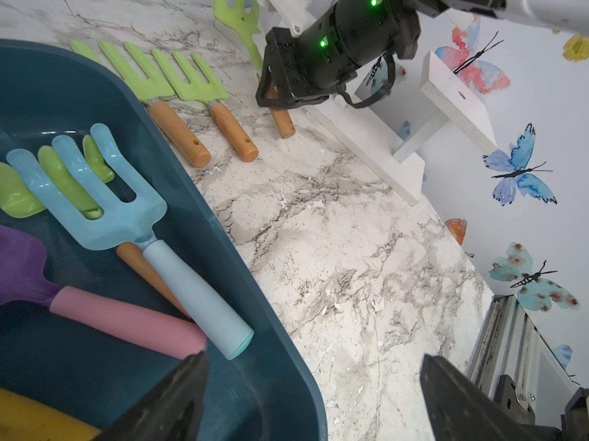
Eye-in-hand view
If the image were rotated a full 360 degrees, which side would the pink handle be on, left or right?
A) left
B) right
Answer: A
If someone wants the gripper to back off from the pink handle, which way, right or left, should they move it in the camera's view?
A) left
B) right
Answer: B
